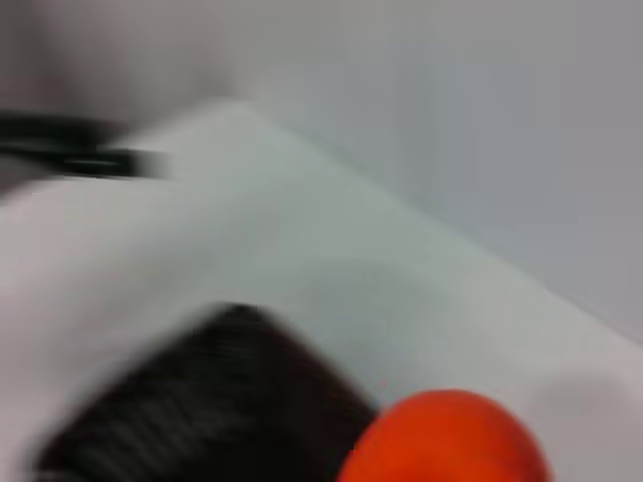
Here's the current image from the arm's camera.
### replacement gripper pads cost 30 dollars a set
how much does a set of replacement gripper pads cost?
30 dollars

### Report the depth value at point 183,186.
Approx. 0.662 metres

### please estimate depth for point 434,355
Approx. 0.477 metres

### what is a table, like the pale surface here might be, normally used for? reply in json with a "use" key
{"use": "putting things on"}

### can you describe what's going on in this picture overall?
it's a blurry close-up of a pale, whitish surface with a light grey area behind it. a bright red-orange rounded thing sits at the bottom edge, next to a dark, boxy shape. there's also a blurry black object poking in from the left.

### i need the depth for the point at 212,403
Approx. 0.436 metres

### How far away does point 36,385 sit from the point where this was shot?
Approx. 0.499 metres

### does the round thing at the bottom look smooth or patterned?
smooth, no clear pattern

